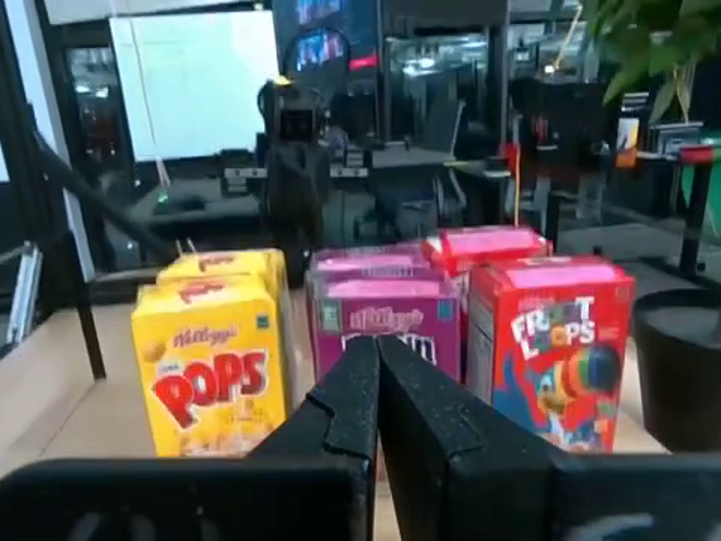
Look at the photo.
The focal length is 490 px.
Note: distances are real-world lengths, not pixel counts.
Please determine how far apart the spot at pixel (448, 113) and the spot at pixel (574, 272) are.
3.35 m
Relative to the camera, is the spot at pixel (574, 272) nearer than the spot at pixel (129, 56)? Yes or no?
Yes
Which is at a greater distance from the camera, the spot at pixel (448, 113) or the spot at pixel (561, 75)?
The spot at pixel (448, 113)
